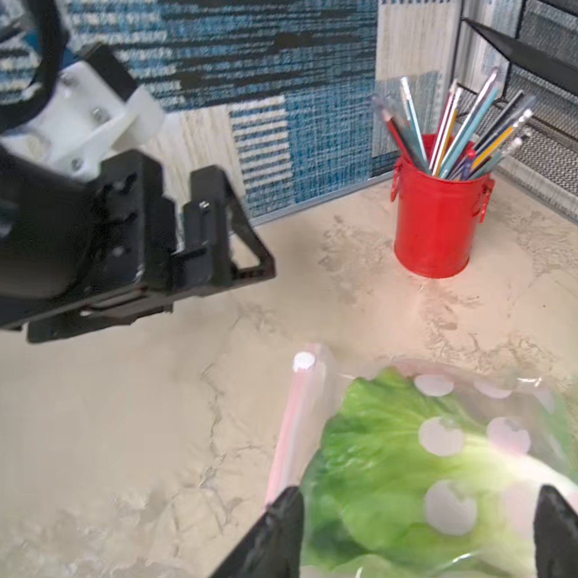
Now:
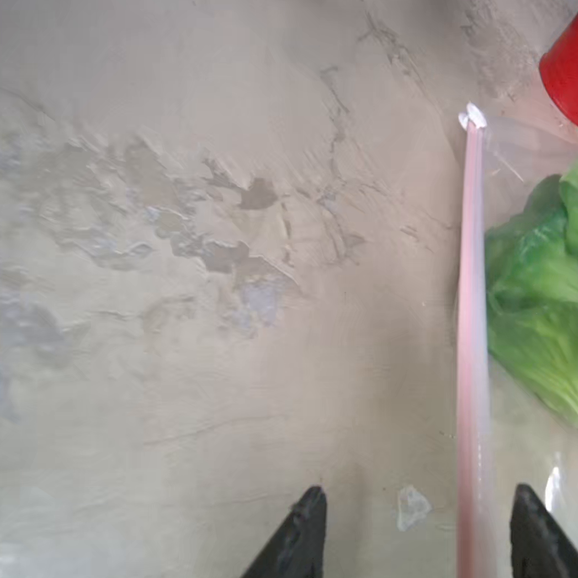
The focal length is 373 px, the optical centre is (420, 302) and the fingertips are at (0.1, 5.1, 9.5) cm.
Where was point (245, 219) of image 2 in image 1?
[142, 535]
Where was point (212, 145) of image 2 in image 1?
[115, 486]
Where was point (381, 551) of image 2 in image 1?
out of view
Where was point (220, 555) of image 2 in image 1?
out of view
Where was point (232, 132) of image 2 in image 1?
[132, 465]
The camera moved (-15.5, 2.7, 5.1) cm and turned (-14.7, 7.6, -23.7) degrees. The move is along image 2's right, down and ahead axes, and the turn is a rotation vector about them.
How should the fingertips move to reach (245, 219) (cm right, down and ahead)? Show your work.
In image 1: (142, 535)
Lens distortion: small
With the camera's turn undone = (142, 535) rotated by (14.7, -7.6, 23.7) degrees = (29, 301)
Shift in x = 29 − 245 = -216 px
Pixels from centre = 29 − 420 = -391 px
Depth = (focal length × move right − pixels from centre × move ahead) / shift = (373 × (-15.5) − (-391) × 5.1) / (-216) = (-5781.5 − (-1994.1)) / (-216) = -3787.4 / (-216) = 17.5 cm
Right of the camera ≈ -8.2 cm
Down from the camera ≈ -3.6 cm
Offset = (right, down, depth) − fingertips = (-8.2, -3.6, 17.5) − (0.1, 5.1, 9.5) = (-8.3, -8.7, 8.0) cm
Would the fingertips close on that exact spot? no
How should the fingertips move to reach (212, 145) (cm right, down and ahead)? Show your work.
In image 1: (115, 486)
Lens distortion: small
With the camera's turn undone = (115, 486) rotated by (14.7, -7.6, 23.7) degrees = (6, 242)
Shift in x = 6 − 212 = -206 px
Pixels from centre = 6 − 420 = -414 px
Depth = (focal length × move right − pixels from centre × move ahead) / shift = (373 × (-15.5) − (-414) × 5.1) / (-206) = (-5781.5 − (-2111.4)) / (-206) = -3670.1 / (-206) = 17.8 cm
Right of the camera ≈ -10.0 cm
Down from the camera ≈ -7.0 cm
Offset = (right, down, depth) − fingertips = (-10.0, -7.0, 17.8) − (0.1, 5.1, 9.5) = (-10.1, -12.1, 8.3) cm
Would the fingertips close on that exact spot? no
